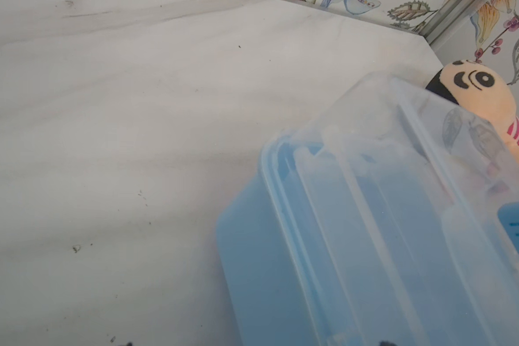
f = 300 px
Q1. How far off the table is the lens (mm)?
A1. Around 191mm

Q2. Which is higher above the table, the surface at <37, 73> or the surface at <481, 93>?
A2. The surface at <481, 93>

